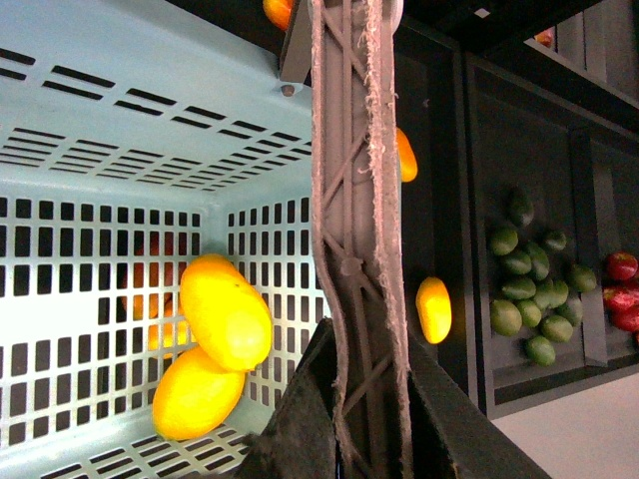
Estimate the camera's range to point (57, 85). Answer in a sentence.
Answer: Its depth is about 171 mm.
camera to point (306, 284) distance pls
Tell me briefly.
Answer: Around 306 mm.
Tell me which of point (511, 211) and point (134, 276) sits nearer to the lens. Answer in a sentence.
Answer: Point (134, 276) is closest.
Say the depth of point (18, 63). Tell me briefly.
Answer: Roughly 153 mm from the viewpoint.
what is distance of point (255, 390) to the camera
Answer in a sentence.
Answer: I'd estimate 340 mm.
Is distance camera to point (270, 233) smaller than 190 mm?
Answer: Nope
